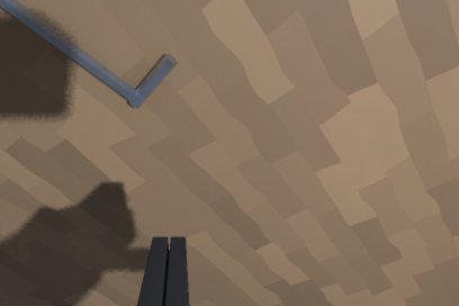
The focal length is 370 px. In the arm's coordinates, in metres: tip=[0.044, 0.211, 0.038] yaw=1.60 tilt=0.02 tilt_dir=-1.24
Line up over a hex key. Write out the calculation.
Hex key: at (75, 51)
Where the gripper would land: (185, 123)
Offset right in the picture ≈ -0.048 m
Offset up in the picture ≈ 0.039 m
Picture right, in the arm's axes = (cos(yaw), sin(yaw)) = (cos(1.60), sin(1.60)) = (-0.029, 1.000)
Picture up, in the arm's axes = (-sin(yaw), cos(yaw)) = (-1.000, -0.029)
Move = offset right × picture right + offset up × picture up = -0.048 × (-0.029, 1.000) + 0.039 × (-1.000, -0.029) = (-0.038, -0.049) m
Target = tip + move = (0.044, 0.211) + (-0.038, -0.049) = (0.006, 0.162) m
Length of the move = √((-0.038)² + (-0.049)²) = 0.062 m
Lined up before the move (within 0.02 m)? 0.062 ≥ 0.02, so no
